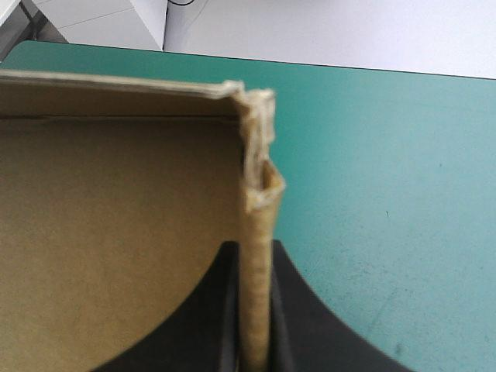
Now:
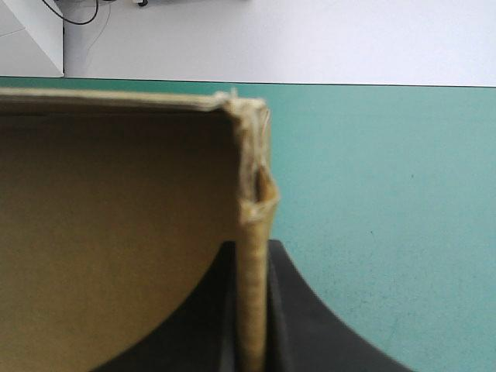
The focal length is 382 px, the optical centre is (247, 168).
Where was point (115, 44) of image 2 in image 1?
[210, 25]
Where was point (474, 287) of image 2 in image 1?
[478, 276]
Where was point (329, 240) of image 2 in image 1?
[345, 214]
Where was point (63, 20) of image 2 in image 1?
[168, 1]
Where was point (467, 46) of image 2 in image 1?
out of view
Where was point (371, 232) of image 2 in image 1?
[387, 212]
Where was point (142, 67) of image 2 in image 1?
[232, 47]
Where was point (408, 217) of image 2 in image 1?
[427, 203]
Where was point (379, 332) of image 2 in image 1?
[373, 301]
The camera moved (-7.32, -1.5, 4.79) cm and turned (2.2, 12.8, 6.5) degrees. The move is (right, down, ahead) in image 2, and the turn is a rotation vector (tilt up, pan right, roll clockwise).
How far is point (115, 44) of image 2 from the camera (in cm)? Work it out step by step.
Match in image 1: (210, 25)
Lens distortion: small
Corrected for the turn = (210, 25) rotated by (-2.2, -12.8, -6.5) degrees = (106, 45)
Shift in x = 106 − 115 = -9 px, too small to triangulate
Estimated depth ≈ 211.0 cm
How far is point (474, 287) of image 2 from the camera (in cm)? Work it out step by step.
Match in image 1: (478, 276)
Lens distortion: small
Corrected for the turn = (478, 276) rotated by (-2.2, -12.8, -6.5) degrees = (386, 260)
Shift in x = 386 − 474 = -88 px
Pixels from centre = 386 − 247 = 139 px
Depth = (focal length × move right − pixels from centre × move ahead) ÷ shift = (382 × (-7.32) − 139 × 4.79) ÷ (-88) = (-2796.24 − 665.81) ÷ (-88) = -3462.05 ÷ (-88) = 39.3 cm
